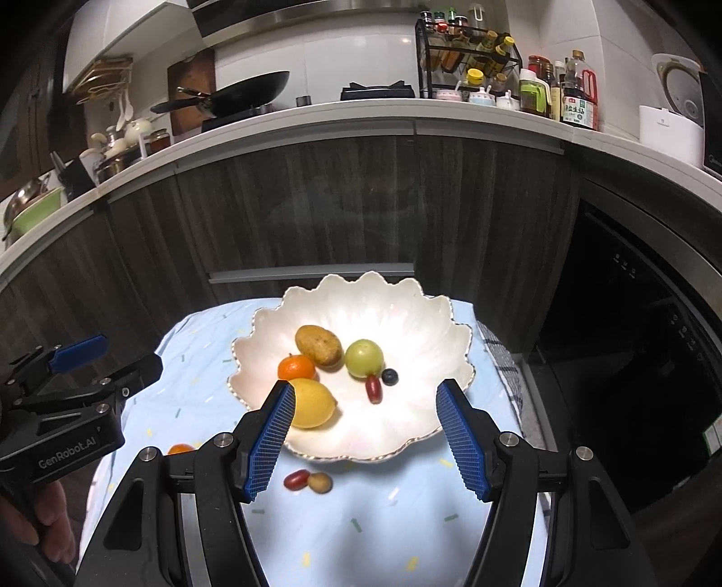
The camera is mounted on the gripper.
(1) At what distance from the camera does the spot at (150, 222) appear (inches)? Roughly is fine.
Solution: 24
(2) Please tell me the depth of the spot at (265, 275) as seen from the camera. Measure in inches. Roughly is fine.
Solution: 28
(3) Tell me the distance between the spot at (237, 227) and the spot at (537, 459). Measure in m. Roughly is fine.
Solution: 0.72
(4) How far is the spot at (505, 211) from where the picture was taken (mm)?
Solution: 553
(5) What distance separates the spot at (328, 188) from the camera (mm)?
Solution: 558
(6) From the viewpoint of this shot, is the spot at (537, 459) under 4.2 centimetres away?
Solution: no
